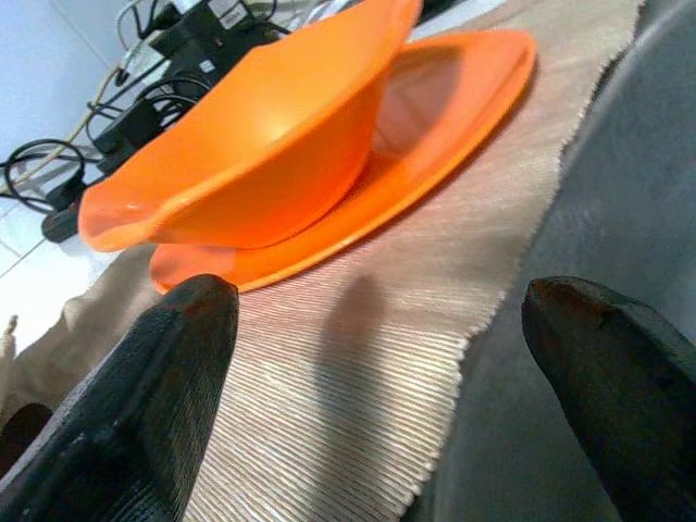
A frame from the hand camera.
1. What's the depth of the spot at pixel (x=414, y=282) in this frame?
13.4 cm
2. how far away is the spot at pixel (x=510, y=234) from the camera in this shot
12.8 cm
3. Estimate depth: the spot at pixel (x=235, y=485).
11.4 cm
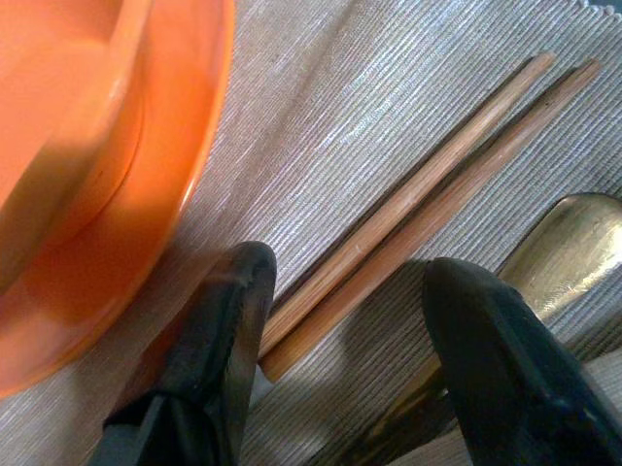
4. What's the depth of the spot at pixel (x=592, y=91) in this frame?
9.9 cm
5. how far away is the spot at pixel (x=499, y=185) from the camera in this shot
10.1 cm
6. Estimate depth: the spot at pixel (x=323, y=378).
10.1 cm
